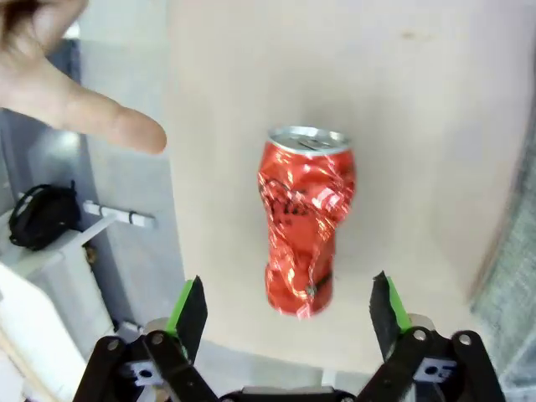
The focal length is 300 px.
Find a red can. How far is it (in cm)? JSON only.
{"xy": [307, 224], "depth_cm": 17.4}
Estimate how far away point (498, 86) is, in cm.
14.8
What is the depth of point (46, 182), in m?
1.677
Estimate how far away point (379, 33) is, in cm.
15.8
